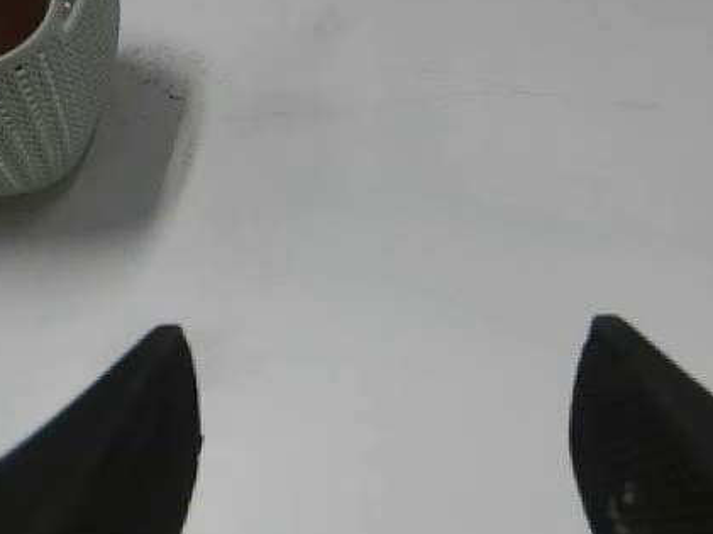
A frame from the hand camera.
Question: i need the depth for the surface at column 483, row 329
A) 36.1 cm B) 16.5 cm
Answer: A)

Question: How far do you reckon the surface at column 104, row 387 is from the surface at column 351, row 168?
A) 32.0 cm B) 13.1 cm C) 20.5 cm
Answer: A)

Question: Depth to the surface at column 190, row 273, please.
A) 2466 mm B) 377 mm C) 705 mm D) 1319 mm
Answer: B)

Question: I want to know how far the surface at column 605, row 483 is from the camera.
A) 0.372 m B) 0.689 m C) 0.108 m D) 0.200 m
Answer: C)

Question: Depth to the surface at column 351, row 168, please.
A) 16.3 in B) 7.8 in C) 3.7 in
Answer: A)

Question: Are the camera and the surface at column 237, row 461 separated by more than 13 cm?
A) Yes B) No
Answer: A)

